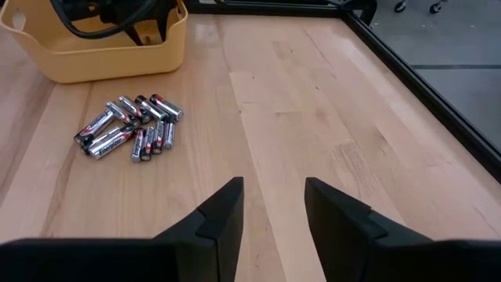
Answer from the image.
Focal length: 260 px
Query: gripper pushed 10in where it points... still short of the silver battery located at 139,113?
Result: No
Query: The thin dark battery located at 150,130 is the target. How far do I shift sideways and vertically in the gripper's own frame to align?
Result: The gripper should go 4.9in left and 1.2in down.
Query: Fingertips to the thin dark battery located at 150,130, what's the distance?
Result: Approximately 8.6in.
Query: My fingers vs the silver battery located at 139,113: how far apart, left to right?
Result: Estimate: 5.6in left.
